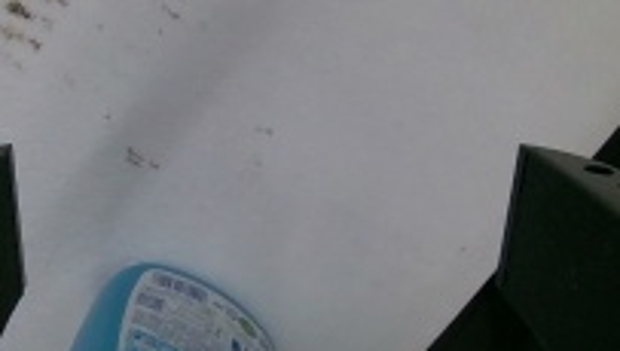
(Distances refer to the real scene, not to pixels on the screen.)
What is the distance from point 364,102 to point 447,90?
35mm

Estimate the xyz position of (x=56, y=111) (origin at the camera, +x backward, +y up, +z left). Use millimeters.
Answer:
(-281, 29, 112)

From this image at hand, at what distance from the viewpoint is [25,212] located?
0.950 ft

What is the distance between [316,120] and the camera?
0.29 m

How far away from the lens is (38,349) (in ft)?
1.00

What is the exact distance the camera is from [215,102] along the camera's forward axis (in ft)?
0.94

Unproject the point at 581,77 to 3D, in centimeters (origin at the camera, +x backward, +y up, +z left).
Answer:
(-30.3, 4.2, -11.4)

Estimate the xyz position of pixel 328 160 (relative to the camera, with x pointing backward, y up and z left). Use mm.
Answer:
(-299, 7, -7)

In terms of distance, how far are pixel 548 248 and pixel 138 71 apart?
216mm

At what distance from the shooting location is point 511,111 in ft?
0.99

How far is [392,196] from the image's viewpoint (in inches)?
12.05

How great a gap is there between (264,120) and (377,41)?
59 millimetres

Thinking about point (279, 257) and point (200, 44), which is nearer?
point (200, 44)

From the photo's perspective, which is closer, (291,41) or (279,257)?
(291,41)

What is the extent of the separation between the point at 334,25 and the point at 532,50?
8.5 cm

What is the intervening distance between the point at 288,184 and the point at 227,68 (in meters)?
0.06

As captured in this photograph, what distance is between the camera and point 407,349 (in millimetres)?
324

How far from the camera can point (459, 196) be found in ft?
1.01

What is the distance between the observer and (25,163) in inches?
11.21
